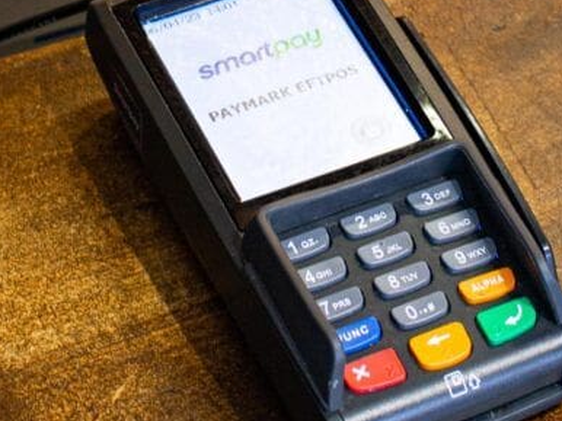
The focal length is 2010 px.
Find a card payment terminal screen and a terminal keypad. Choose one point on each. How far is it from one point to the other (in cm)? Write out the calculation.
Card payment terminal screen: pixel (278, 83), depth ~ 58.8 cm
Terminal keypad: pixel (411, 286), depth ~ 55.5 cm
Offset in the image plane ~ 6.6 cm
Depth offset = 58.8 - 55.5 = 3.3 cm
Straight-line distance = sqrt(offset in the image plane**2 + depth offset**2) = sqrt(6.6**2 + 3.3**2) = 7.4 cm
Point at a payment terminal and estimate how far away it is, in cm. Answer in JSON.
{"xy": [339, 204], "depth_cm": 56.4}
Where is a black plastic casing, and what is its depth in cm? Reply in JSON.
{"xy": [370, 182], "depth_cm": 56.4}
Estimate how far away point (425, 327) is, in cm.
54.8
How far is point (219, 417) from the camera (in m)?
0.563
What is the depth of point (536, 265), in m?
0.552
